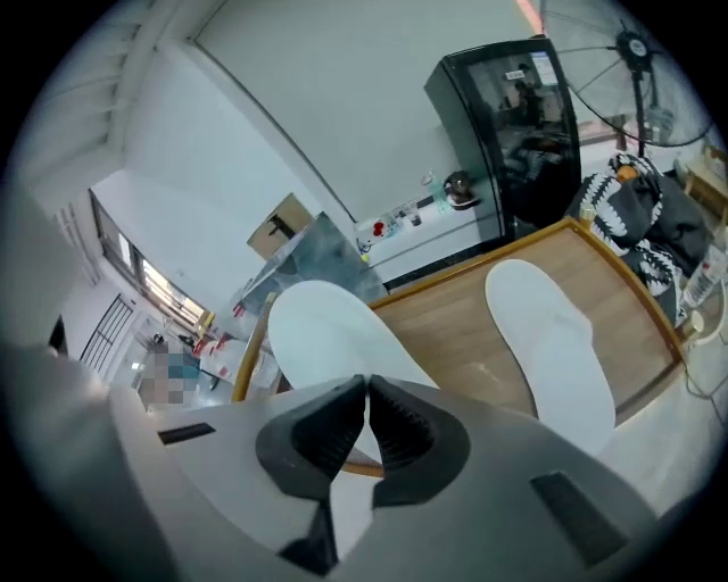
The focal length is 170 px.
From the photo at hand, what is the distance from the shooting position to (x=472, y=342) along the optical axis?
0.21 m

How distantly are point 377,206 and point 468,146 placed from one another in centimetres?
72.4

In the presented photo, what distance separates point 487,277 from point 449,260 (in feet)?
3.30

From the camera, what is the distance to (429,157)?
83.9 cm

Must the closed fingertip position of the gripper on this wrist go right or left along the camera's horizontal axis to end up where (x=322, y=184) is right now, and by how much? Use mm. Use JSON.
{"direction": "left", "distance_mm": 286}

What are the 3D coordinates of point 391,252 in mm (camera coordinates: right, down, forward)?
(170, -282, 1151)

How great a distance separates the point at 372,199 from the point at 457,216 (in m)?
0.56

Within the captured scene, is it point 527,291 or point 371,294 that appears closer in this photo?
point 527,291

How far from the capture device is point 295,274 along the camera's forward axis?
62.0 centimetres

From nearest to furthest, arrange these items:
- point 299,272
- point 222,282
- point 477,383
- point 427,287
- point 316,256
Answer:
point 477,383 < point 427,287 < point 299,272 < point 316,256 < point 222,282

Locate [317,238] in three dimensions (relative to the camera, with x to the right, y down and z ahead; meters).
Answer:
(-0.242, -0.275, 0.803)

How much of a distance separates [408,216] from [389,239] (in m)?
0.20

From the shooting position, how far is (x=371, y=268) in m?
1.24

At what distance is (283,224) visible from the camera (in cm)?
94.6

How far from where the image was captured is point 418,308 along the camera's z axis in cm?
30.0

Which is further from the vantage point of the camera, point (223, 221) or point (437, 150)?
point (223, 221)

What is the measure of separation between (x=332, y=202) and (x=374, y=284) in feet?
2.05

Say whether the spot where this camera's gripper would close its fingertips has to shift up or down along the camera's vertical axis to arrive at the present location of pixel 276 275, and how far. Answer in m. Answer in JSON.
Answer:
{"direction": "up", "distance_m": 0.125}

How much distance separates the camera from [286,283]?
0.66 metres

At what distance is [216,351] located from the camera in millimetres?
1009

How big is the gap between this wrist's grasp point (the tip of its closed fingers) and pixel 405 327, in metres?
0.20

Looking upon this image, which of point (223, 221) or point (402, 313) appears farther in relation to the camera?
point (223, 221)

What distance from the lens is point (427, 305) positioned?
291 millimetres

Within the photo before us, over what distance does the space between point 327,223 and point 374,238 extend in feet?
1.17

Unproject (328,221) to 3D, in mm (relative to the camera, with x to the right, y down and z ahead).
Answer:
(-226, -424, 937)

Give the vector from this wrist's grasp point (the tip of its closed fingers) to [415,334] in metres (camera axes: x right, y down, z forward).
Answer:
(0.088, 0.015, 0.167)

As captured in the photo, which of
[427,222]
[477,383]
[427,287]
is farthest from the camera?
[427,222]
